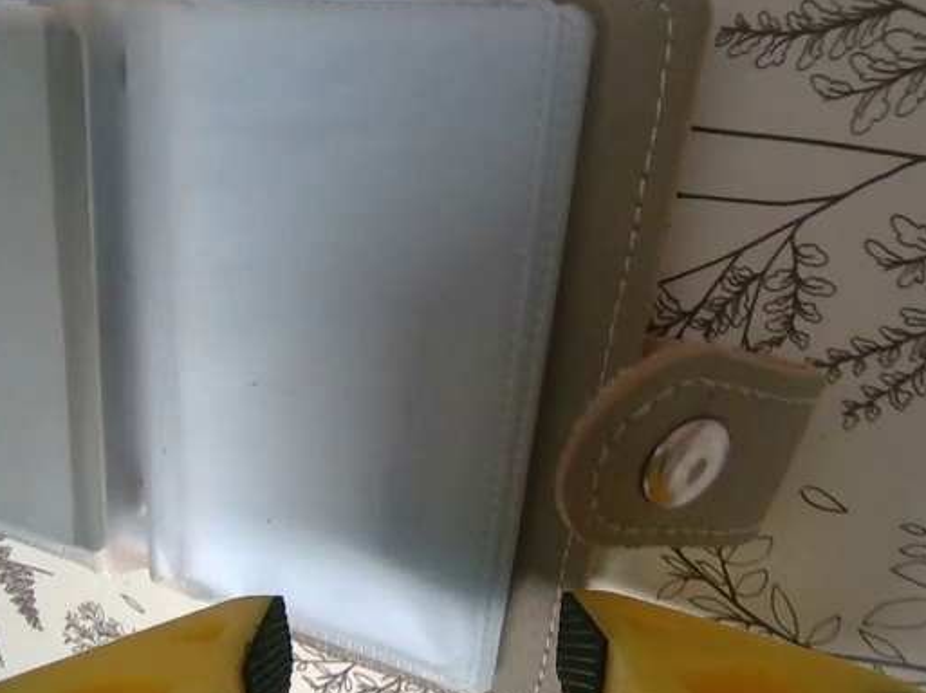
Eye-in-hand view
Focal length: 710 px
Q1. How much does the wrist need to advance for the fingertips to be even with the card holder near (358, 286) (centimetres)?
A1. about 1.7 centimetres

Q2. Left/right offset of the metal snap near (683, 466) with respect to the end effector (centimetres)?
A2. 3.1 centimetres to the right

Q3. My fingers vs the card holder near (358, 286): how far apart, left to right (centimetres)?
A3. 0.9 centimetres to the left

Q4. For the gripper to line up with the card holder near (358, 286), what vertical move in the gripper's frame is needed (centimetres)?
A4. 4.1 centimetres up

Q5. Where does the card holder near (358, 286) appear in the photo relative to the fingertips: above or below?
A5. above

